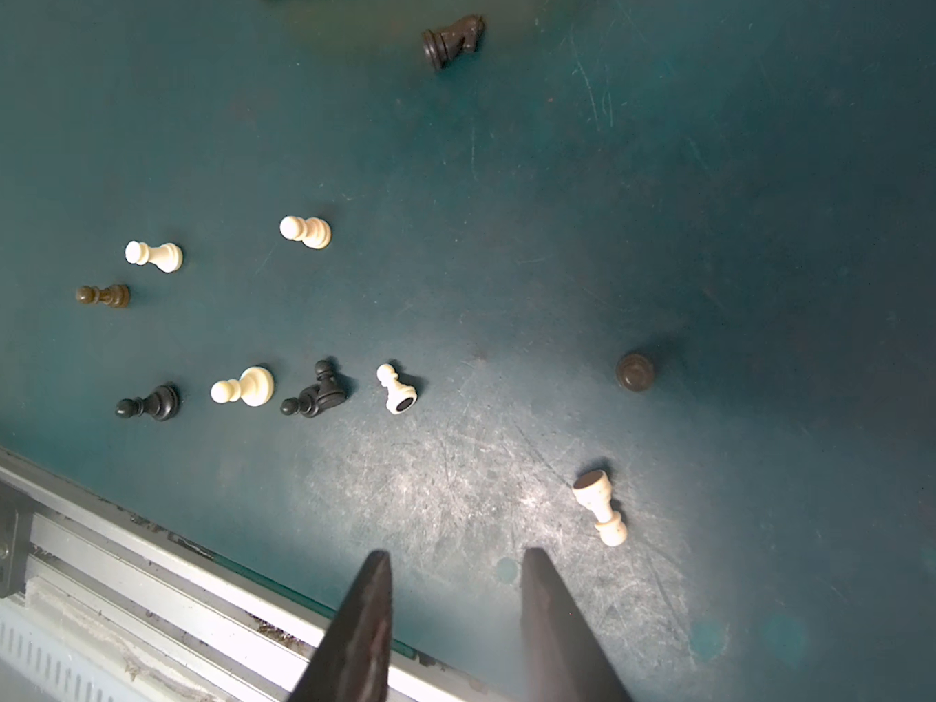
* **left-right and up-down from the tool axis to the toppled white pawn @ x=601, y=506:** right by 6.9 cm, down by 7.0 cm
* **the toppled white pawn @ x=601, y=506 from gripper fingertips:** 13.0 cm
